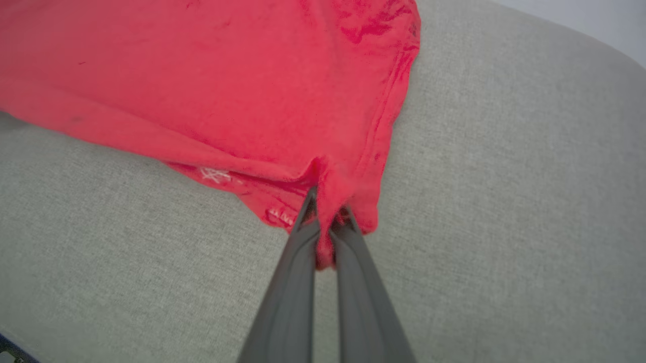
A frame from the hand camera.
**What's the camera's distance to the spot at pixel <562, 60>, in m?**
Approximately 0.242 m.

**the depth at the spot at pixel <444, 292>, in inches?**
Looks like 6.1 in.

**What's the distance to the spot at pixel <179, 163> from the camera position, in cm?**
I'd estimate 16.4 cm.

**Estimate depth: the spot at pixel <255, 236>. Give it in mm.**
Somewhere near 161 mm.

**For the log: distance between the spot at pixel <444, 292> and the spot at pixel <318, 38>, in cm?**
Roughly 21.5 cm.

